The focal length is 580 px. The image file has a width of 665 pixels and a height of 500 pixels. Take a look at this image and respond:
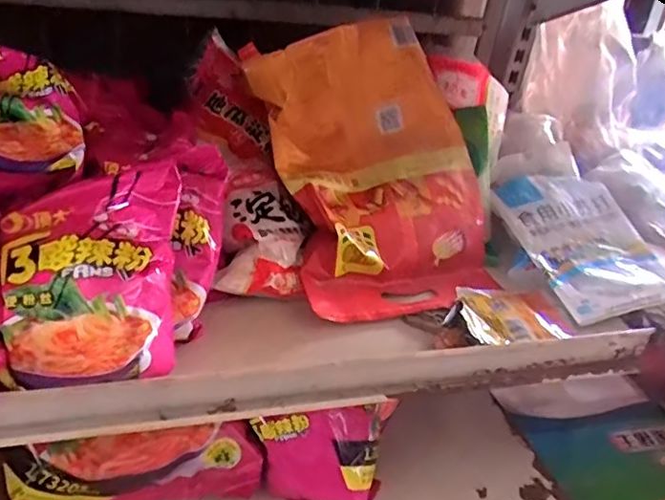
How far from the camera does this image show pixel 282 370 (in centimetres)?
41.6

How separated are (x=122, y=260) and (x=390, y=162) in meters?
0.28

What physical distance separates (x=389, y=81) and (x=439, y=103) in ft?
0.18

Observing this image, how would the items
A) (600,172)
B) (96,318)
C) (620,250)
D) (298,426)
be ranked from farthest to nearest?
(600,172) → (620,250) → (298,426) → (96,318)

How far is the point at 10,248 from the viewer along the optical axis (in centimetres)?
37.2

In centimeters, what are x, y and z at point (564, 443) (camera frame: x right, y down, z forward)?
(29.3, 24.4, 73.3)

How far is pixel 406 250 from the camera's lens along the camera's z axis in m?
0.52

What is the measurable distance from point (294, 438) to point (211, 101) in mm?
332

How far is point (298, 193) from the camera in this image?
49.4cm

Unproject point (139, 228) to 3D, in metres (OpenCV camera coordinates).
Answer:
(-0.130, -0.015, 0.387)

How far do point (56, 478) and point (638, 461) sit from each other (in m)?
0.66

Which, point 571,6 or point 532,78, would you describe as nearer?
point 571,6

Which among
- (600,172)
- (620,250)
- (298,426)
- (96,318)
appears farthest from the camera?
(600,172)

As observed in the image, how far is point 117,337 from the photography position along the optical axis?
1.189 feet

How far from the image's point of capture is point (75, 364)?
0.36 meters

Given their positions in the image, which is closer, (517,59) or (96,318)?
(96,318)

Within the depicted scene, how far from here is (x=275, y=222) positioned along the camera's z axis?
49.4 cm

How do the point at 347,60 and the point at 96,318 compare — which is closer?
the point at 96,318

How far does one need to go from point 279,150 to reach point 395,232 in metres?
0.13

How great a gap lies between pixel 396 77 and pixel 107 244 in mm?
314

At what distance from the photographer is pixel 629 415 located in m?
0.76

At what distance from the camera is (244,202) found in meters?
0.50

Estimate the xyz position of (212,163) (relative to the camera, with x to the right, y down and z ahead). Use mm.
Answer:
(-91, -66, 438)
